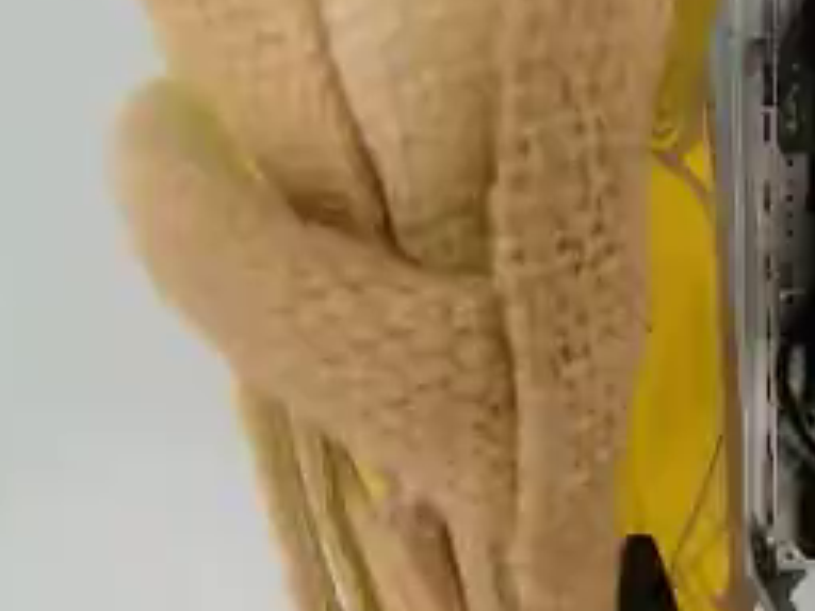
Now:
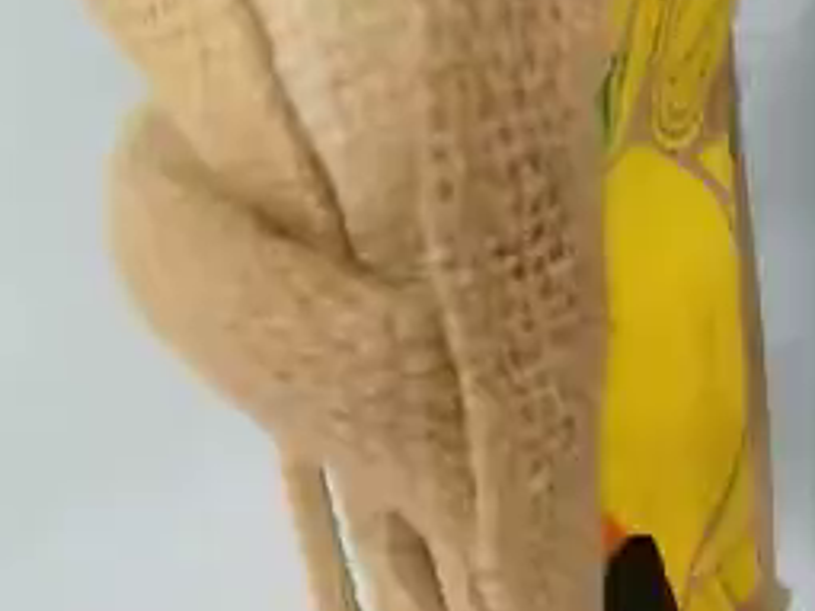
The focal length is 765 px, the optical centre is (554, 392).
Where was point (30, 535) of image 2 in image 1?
out of view
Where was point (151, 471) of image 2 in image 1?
out of view
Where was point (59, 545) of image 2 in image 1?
out of view
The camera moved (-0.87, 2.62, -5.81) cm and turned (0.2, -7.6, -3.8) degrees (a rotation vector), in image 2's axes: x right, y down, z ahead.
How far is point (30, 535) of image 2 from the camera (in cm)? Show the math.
Same point in image 1: out of view, so can't triangulate
Depth by eye ≈ 85.7 cm
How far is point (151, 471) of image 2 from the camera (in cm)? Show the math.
Same point in image 1: out of view, so can't triangulate
Depth by eye ≈ 81.5 cm
